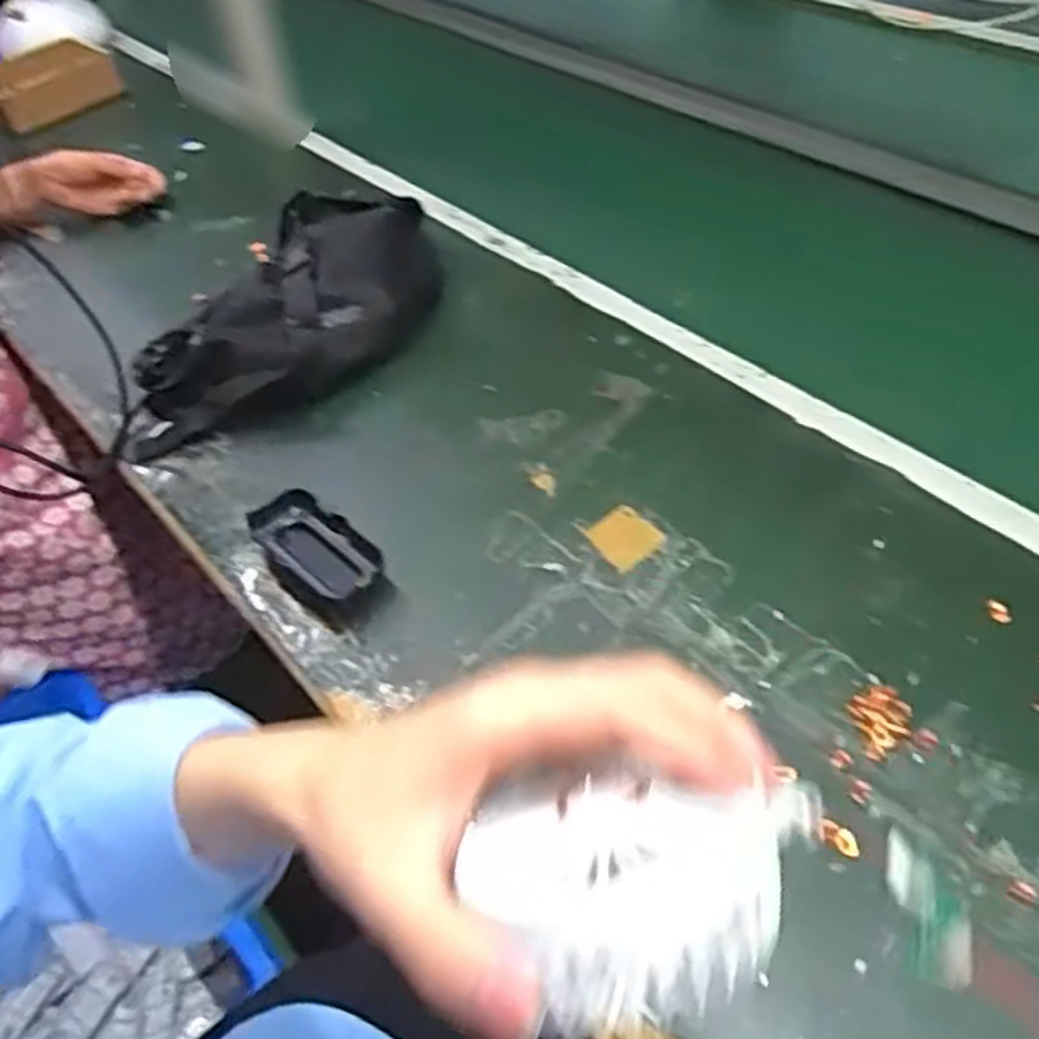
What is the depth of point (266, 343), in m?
0.78
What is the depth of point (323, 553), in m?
0.66
